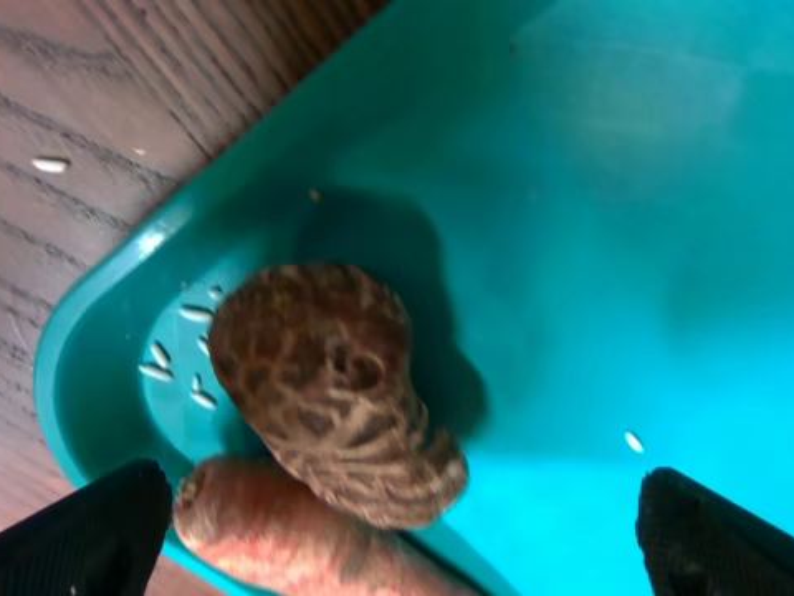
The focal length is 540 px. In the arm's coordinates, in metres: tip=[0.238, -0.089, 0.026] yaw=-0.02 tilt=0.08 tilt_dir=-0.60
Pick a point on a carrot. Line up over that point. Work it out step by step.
Carrot: at (265, 532)
Going straight down, the gripper lands at: (398, 454)
Offset right in the image ~ -0.028 m
Offset up in the image ~ -0.025 m
Image right, in the arm's axes = (cos(yaw), sin(yaw)) = (cos(-0.02), sin(-0.02)) = (1.000, -0.020)
Image up, in the arm's axes = (-sin(yaw), cos(yaw)) = (0.020, 1.000)
Move = offset right * image right + offset up * image up = -0.028 * (1.000, -0.020) + (-0.025) * (0.020, 1.000) = (-0.029, -0.024) m
Target = tip + move = (0.238, -0.089) + (-0.029, -0.024) = (0.209, -0.113) m
Distance to move = sqrt((-0.029)**2 + (-0.024)**2) = 0.038 m
Lined up before moving (within 0.02 m)? 0.038 >= 0.02, so no
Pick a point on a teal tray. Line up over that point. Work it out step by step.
Teal tray: at (622, 179)
Going straight down, the gripper lands at: (398, 454)
Offset right in the image ~ 0.045 m
Offset up in the image ~ 0.046 m
Image right, in the arm's axes = (cos(yaw), sin(yaw)) = (cos(-0.02), sin(-0.02)) = (1.000, -0.020)
Image up, in the arm's axes = (-sin(yaw), cos(yaw)) = (0.020, 1.000)
Move = offset right * image right + offset up * image up = 0.045 * (1.000, -0.020) + 0.046 * (0.020, 1.000) = (0.046, 0.045) m
Target = tip + move = (0.238, -0.089) + (0.046, 0.045) = (0.284, -0.044) m
Distance to move = sqrt(0.046**2 + 0.045**2) = 0.064 m
Lined up before moving (within 0.02 m)? 0.064 >= 0.02, so no
